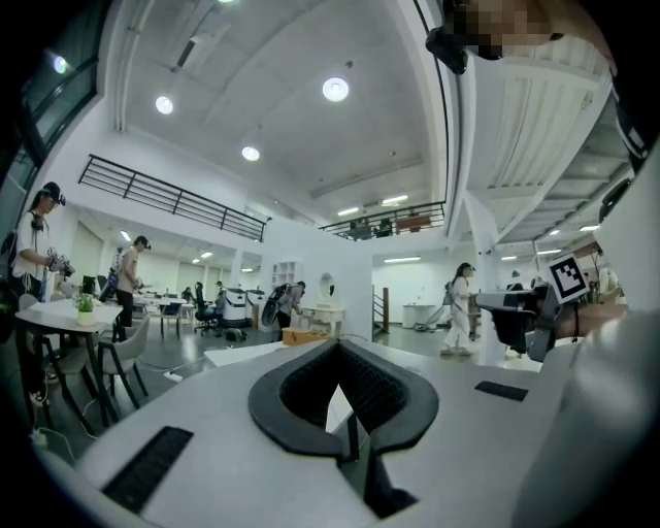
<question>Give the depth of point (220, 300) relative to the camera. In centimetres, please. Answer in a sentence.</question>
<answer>The z-distance from the camera to point (220, 300) is 353.8 centimetres.</answer>
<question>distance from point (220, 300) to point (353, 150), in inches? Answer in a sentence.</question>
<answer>Going straight from point (220, 300) to point (353, 150) covers 258.0 inches.</answer>
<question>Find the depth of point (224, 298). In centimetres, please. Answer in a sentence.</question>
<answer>Point (224, 298) has a depth from the camera of 358.1 centimetres.</answer>
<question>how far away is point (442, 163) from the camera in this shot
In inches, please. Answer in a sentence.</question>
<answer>The z-distance from the camera to point (442, 163) is 143.8 inches.</answer>
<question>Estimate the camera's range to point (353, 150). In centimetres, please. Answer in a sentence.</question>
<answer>The depth of point (353, 150) is 503.8 centimetres.</answer>
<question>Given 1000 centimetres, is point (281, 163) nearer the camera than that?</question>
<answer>yes</answer>
